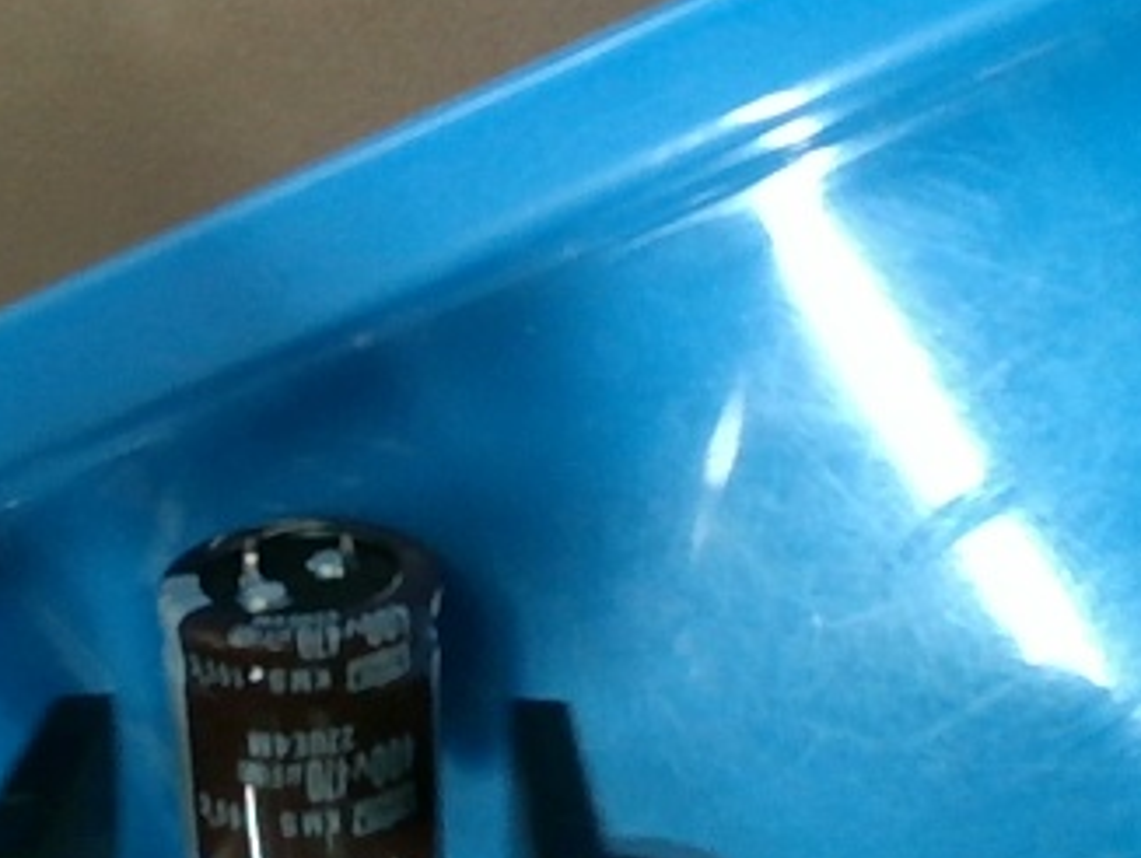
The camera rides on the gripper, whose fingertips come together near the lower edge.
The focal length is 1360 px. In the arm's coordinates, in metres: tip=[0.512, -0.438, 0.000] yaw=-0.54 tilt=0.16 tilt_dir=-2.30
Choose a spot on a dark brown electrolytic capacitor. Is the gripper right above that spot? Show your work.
Dark brown electrolytic capacitor: pixel (299, 796)
Spot straight below the gripper: (307, 818)
Gap right in the image ≈ 0.002 m
Gap up in the image ≈ 0.020 m
Image right, in the arm's axes = (cos(yaw), sin(yaw)) = (cos(-0.54), sin(-0.54)) = (0.858, -0.514)
Image up, in the arm's axes = (-sin(yaw), cos(yaw)) = (0.514, 0.858)
Move = gap right · image right + gap up · image up = 0.002 · (0.858, -0.514) + 0.020 · (0.514, 0.858) = (0.012, 0.016) m
New position = tip + move = (0.512, -0.438) + (0.012, 0.016) = (0.524, -0.422) m
Distance to move = √(0.012² + 0.016²) = 0.02000 m
Lined up (within 0.02 m)? 0.02000 ≥ 0.02, so no
